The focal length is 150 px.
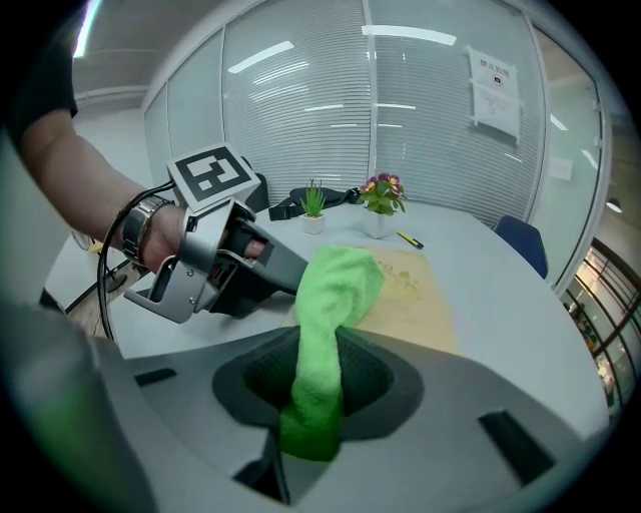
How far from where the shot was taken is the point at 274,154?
0.87m

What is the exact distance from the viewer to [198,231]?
0.09 m

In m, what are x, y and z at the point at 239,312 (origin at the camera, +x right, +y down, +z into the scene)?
(-0.101, 0.072, 0.170)

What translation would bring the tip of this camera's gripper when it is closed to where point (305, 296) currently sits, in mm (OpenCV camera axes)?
(-3, -22, 2)

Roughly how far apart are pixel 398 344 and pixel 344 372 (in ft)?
0.14

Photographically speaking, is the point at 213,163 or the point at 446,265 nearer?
the point at 213,163

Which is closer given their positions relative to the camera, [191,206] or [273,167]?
[191,206]

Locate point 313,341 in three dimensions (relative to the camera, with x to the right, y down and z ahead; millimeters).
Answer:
(-4, 57, 91)

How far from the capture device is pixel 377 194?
12.12 inches

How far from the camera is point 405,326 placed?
0.12 meters

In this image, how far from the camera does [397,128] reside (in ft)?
1.94

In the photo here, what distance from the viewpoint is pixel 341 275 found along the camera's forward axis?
117 mm

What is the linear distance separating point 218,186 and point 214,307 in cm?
12.8

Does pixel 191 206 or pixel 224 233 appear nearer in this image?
pixel 191 206

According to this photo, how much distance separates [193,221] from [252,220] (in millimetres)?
47

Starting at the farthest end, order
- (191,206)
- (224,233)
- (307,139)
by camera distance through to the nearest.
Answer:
(307,139), (224,233), (191,206)

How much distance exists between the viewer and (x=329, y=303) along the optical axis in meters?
0.10

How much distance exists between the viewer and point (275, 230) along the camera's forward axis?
1.383ft

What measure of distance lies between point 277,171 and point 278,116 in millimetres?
359

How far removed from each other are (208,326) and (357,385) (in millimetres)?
191

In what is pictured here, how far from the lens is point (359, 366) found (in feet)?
0.23

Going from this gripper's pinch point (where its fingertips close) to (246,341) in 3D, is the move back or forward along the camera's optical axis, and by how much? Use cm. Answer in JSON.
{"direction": "back", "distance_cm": 3.3}

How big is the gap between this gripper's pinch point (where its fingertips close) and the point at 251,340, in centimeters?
4.5

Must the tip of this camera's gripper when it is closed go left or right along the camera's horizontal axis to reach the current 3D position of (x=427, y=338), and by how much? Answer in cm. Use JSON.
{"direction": "right", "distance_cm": 10.1}

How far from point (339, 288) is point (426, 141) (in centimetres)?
91.9

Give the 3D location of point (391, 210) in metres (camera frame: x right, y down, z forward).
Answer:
(0.151, -0.092, 0.297)

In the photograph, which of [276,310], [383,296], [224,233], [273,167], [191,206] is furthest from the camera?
[273,167]
